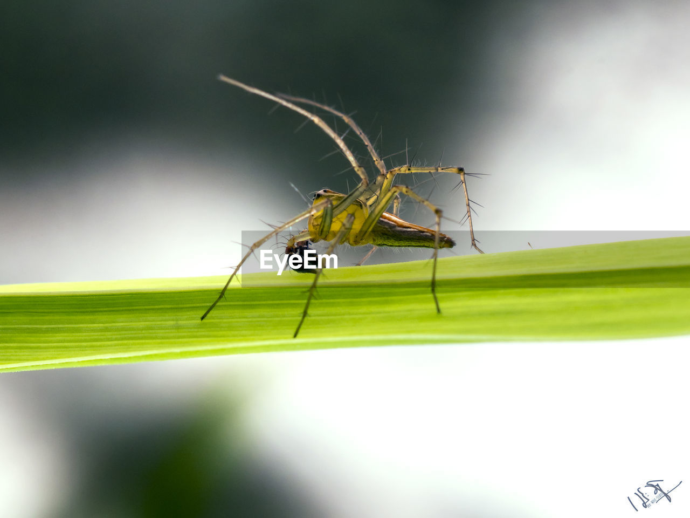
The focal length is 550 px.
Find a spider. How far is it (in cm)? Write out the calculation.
Pixel: (357, 205)
Edge pixels: (218, 76), (483, 253)
Span in the image = sqrt((483 - 218)^2 + (253 - 76)^2) = 319 px
Actual span: about 1.9 cm
Depth = focal length * actual span / span in the image = 550 * 1.9 / 319 = 3.3 cm
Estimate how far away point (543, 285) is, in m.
0.021
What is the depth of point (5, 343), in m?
0.024
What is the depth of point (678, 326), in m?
0.019
